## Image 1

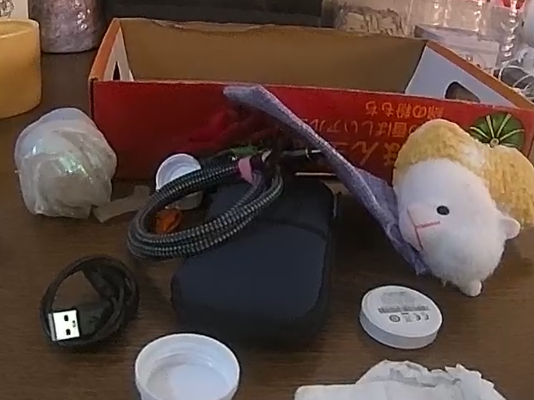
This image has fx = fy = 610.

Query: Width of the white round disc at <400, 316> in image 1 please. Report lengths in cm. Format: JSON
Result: {"estimate_cm": 4.1}
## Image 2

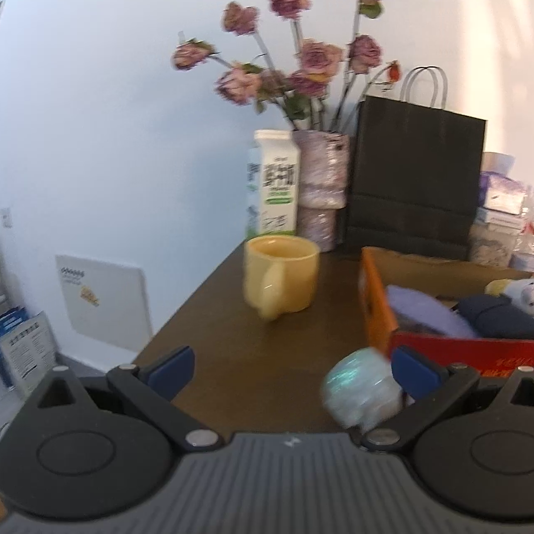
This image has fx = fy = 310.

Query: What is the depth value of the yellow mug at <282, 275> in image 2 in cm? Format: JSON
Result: {"estimate_cm": 35.5}
